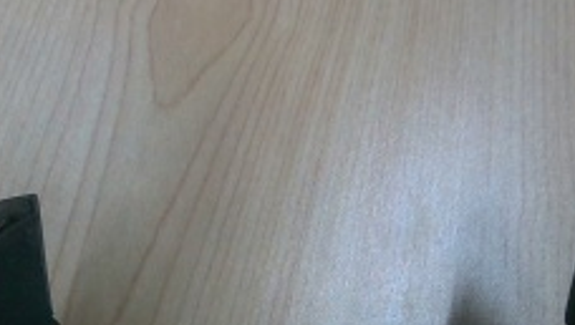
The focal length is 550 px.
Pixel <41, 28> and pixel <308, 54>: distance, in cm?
around 6.2 cm
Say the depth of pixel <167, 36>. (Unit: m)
around 0.129 m
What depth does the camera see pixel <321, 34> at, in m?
around 0.136 m
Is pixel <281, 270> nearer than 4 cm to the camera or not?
no
